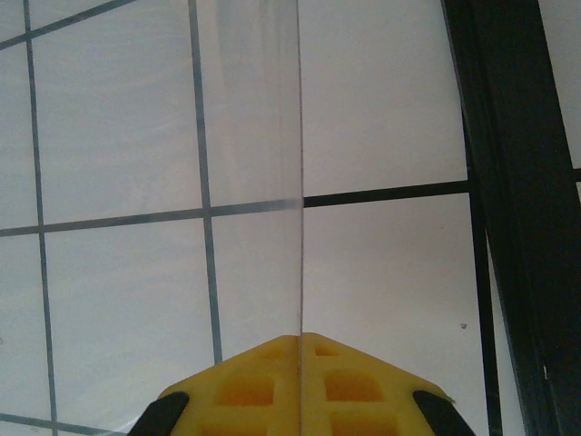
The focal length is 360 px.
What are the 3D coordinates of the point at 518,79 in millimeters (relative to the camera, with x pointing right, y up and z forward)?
(70, 43, 108)

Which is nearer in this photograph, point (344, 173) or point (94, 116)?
point (344, 173)

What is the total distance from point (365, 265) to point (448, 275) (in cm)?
2.7

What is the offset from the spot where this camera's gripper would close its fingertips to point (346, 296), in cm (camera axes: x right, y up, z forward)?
(1.8, 0.8, 3.5)

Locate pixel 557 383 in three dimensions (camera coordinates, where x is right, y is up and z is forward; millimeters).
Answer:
(79, -48, 105)

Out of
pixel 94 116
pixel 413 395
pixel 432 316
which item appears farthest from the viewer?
pixel 94 116

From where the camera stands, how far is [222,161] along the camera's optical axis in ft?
0.474

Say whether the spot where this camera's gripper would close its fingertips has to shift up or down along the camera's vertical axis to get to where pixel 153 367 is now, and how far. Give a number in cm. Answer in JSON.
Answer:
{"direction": "down", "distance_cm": 3.0}

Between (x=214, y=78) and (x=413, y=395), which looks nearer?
(x=413, y=395)

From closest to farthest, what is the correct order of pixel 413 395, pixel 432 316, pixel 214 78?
pixel 413 395, pixel 432 316, pixel 214 78

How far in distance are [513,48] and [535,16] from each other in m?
0.010

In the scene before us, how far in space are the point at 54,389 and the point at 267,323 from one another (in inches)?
4.94

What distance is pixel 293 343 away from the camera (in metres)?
0.083

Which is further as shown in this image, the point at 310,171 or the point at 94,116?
the point at 94,116

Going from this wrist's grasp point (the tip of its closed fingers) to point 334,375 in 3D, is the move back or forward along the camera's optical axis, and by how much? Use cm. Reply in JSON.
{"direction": "back", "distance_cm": 2.3}

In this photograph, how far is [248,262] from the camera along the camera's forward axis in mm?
141

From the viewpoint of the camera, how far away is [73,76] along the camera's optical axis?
17.3 cm

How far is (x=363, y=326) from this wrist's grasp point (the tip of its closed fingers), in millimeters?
41

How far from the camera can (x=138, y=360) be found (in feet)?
0.529

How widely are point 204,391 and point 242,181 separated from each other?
90 mm

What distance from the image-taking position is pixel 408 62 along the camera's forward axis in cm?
12.0

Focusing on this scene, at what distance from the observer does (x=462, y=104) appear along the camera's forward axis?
11.5 centimetres

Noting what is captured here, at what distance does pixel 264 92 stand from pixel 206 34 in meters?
0.037

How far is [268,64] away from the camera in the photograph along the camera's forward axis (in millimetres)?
138

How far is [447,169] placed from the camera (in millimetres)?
117

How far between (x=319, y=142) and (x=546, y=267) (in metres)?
0.082

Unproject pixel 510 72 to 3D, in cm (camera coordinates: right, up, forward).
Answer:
(6.8, 4.6, 10.9)
